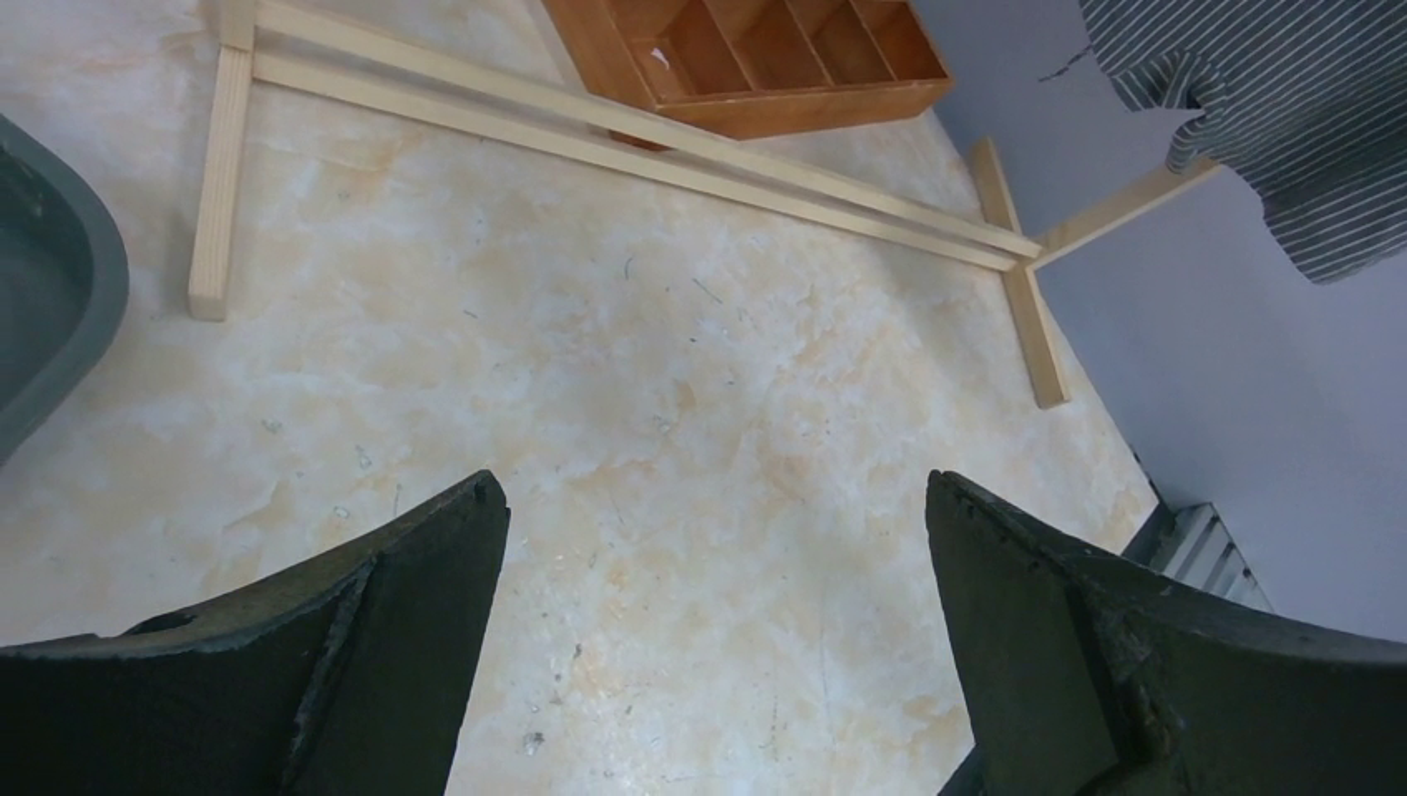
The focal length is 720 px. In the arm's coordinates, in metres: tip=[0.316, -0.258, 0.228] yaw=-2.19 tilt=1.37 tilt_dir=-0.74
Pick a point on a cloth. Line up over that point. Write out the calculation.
Cloth: at (1286, 67)
Where the gripper would land: (481, 632)
Error right in the picture ≈ 0.333 m
Error up in the picture ≈ 0.286 m
Picture right, in the arm's axes = (cos(yaw), sin(yaw)) = (cos(-2.19), sin(-2.19)) = (-0.580, -0.814)
Picture up, in the arm's axes = (-sin(yaw), cos(yaw)) = (0.814, -0.580)
Move = error right × picture right + error up × picture up = 0.333 × (-0.580, -0.814) + 0.286 × (0.814, -0.580) = (0.040, -0.437) m
New position = tip + move = (0.316, -0.258) + (0.040, -0.437) = (0.356, -0.695) m
Distance to move = √(0.040² + (-0.437)²) = 0.439 m
Lined up already (within 0.02 m)? 0.439 ≥ 0.02, so no
